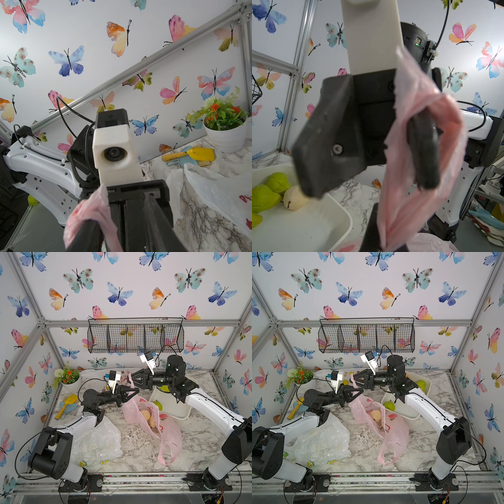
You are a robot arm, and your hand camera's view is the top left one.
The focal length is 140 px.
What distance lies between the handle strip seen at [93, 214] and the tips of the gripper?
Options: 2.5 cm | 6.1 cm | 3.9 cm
2.5 cm
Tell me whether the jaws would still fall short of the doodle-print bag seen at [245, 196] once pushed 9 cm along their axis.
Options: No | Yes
Yes
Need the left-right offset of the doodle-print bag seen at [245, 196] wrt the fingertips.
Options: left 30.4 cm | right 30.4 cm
right 30.4 cm
